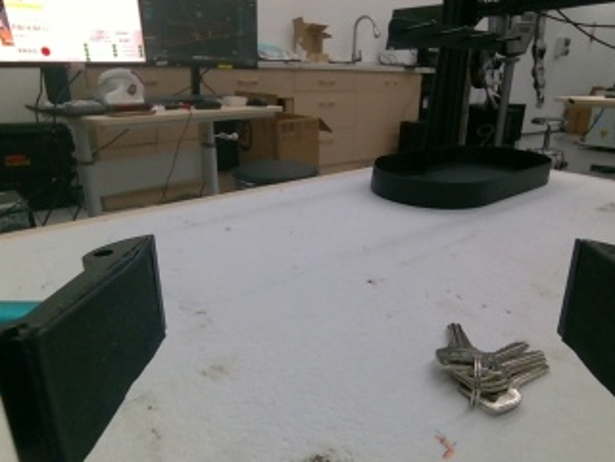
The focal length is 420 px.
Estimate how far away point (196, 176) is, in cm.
212.7
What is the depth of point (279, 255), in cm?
33.4
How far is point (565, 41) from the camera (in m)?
3.61
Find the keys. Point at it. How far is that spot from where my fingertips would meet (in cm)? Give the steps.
Where the fingertips would meet: at (354, 258), depth ≈ 11.4 cm
Keys: at (491, 372), depth ≈ 19.6 cm
Forward = object depth - fingertip depth = 19.6 - 11.4 = 8.2 cm
Right of the fingertips ≈ 7.2 cm
Down from the fingertips ≈ 5.9 cm
Total distance = sqrt(forward^2 + right^2 + down^2) = sqrt(8.2^2 + 7.2^2 + 5.9^2) = 12.4 cm
